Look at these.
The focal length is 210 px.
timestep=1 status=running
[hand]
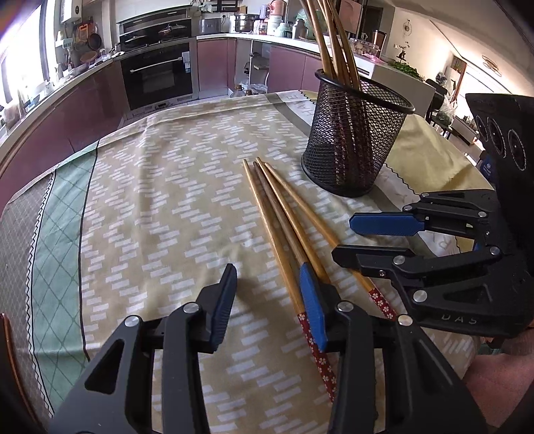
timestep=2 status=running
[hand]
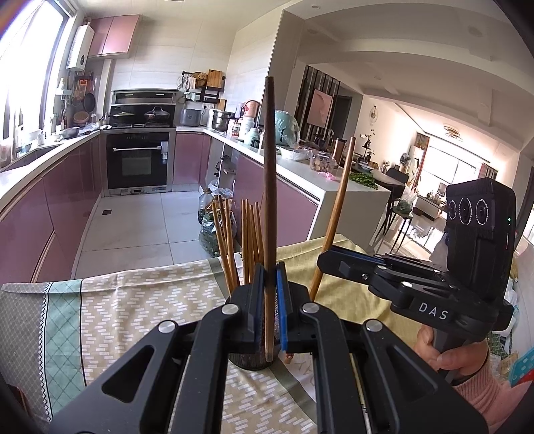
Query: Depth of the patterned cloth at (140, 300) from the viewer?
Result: 0.273 m
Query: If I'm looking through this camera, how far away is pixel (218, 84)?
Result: 2.349 m
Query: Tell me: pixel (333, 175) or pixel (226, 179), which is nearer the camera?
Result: pixel (333, 175)
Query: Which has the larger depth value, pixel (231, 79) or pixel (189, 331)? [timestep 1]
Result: pixel (231, 79)
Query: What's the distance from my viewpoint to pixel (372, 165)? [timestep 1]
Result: 0.156 m
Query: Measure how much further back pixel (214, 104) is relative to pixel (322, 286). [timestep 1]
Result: 0.174 m
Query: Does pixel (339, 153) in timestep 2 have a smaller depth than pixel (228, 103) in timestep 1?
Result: no
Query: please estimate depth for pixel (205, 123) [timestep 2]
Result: 2.323 m
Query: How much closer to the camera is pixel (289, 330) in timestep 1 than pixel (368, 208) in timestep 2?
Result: 0.877 m
